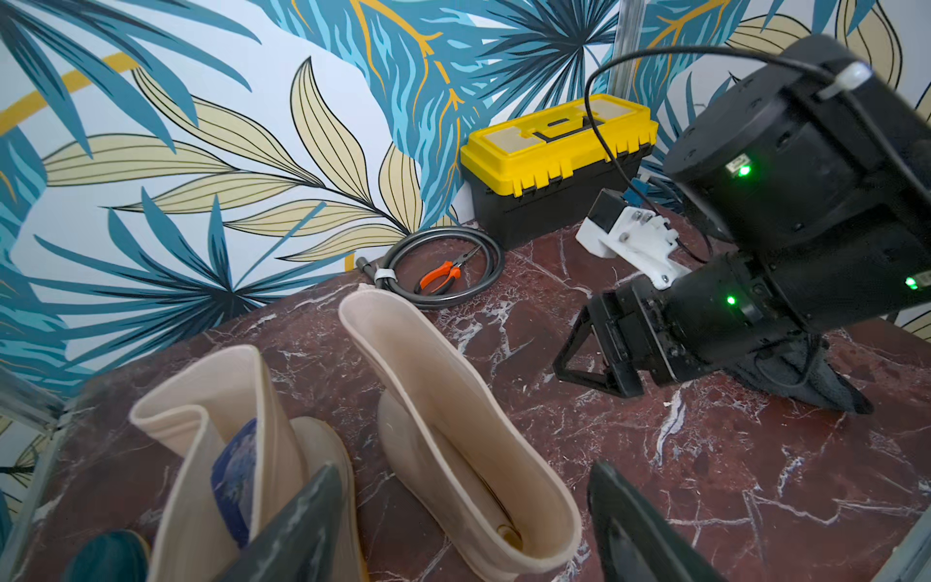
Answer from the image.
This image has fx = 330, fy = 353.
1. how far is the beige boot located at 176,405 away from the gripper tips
Around 18.3 cm, I'd say.
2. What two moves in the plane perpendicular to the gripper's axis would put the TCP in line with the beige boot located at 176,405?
The gripper should go 16.1 cm to the left and 4.8 cm down.
